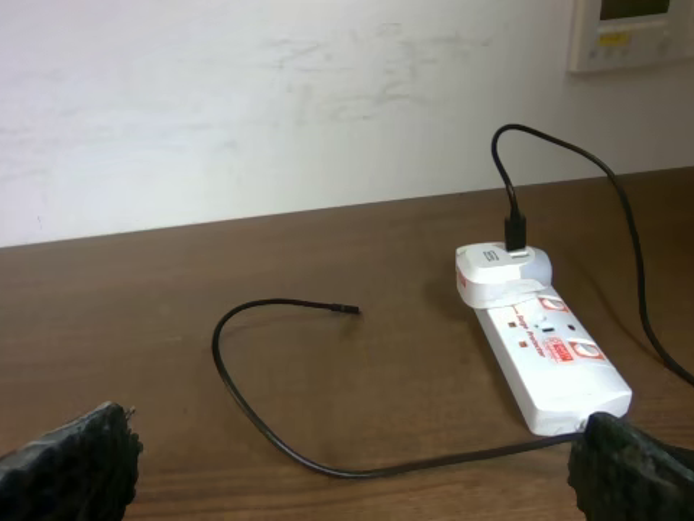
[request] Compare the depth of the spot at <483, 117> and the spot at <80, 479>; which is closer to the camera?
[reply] the spot at <80, 479>
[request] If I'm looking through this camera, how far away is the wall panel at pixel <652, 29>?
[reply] about 52.9 cm
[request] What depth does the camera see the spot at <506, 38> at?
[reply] about 54.1 cm
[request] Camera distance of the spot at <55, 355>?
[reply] about 41.4 cm
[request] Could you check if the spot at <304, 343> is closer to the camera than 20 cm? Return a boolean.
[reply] false
